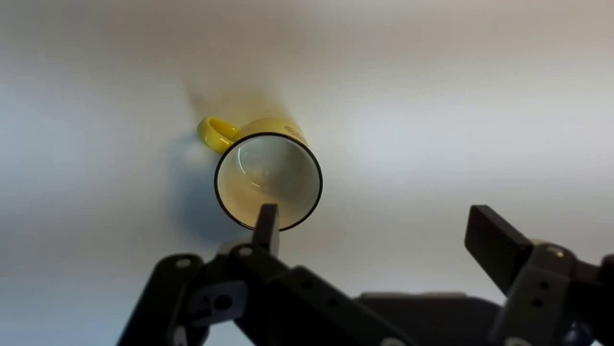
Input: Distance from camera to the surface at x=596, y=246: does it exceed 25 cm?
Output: yes
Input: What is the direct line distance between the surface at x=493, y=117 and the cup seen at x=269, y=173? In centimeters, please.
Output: 26.2 cm
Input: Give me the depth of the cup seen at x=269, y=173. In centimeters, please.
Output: 39.5 cm
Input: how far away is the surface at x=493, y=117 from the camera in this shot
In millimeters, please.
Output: 399 mm
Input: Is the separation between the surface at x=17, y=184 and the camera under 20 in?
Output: yes
